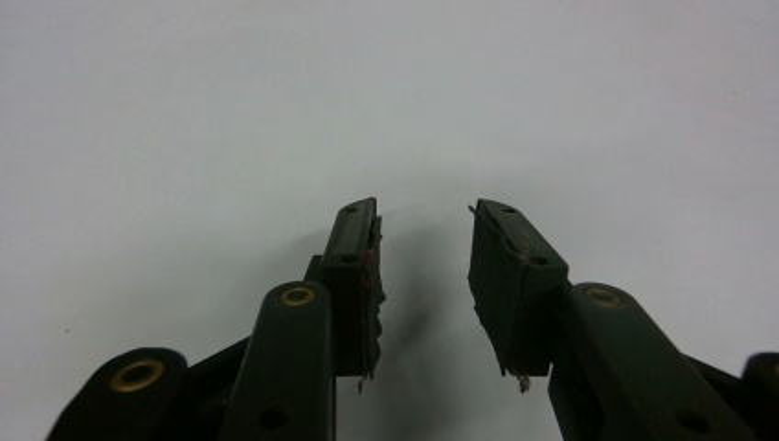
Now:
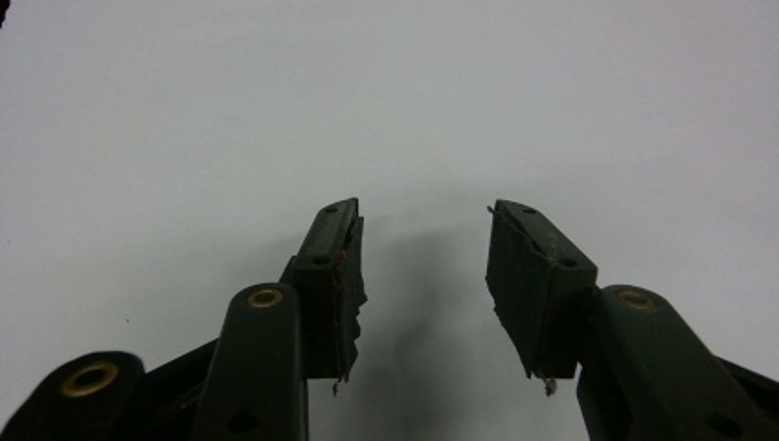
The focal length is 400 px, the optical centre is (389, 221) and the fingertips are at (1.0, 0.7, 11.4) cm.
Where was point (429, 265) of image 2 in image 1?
[422, 263]
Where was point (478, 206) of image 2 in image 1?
[464, 202]
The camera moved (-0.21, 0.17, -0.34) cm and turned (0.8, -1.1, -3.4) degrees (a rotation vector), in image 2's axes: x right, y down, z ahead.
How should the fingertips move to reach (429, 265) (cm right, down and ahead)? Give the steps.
Match in image 1: (422, 263)
Lens distortion: small
With the camera's turn undone = (422, 263) rotated by (-0.8, 1.1, 3.4) degrees = (427, 271)
Disparity in y = 271 - 265 = 6 px, too small to triangulate
Estimated depth ≈ 13.5 cm
Right of the camera = (x - centre x) × depth / focal length = (429 - 389) × 13.5 / 400 = 1.4 cm
Down from the camera = (y - centre y) × depth / focal length = (265 - 221) × 13.5 / 400 = 1.5 cm
Offset = (right, down, depth) - fingertips = (1.4, 1.5, 13.5) - (1.0, 0.7, 11.4) = (0.4, 0.8, 2.1) cm
Between the fingers? no
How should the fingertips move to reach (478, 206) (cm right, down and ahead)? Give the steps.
Match in image 1: (464, 202)
Lens distortion: small
With the camera's turn undone = (464, 202) rotated by (-0.8, 1.1, 3.4) degrees = (473, 212)
Disparity in y = 212 - 206 = 6 px, too small to triangulate
Estimated depth ≈ 14.5 cm
Right of the camera = (x - centre x) × depth / focal length = (478 - 389) × 14.5 / 400 = 3.2 cm
Down from the camera = (y - centre y) × depth / focal length = (206 - 221) × 14.5 / 400 = -0.5 cm
Offset = (right, down, depth) - fingertips = (3.2, -0.5, 14.5) - (1.0, 0.7, 11.4) = (2.2, -1.2, 3.1) cm
Between the fingers? no
